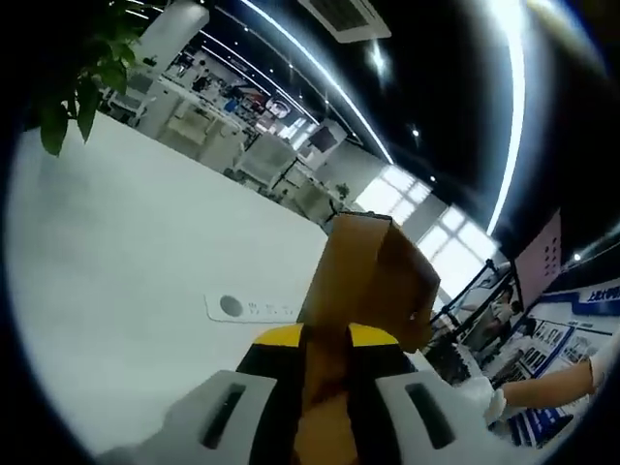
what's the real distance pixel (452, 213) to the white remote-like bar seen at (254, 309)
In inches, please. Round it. That's roughly 201 inches.
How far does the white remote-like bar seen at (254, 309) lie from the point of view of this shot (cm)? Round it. Depth: 33 centimeters.
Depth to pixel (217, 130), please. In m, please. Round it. 2.26 meters from the camera.
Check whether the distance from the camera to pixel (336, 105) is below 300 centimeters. no
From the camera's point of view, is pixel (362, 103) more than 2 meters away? yes
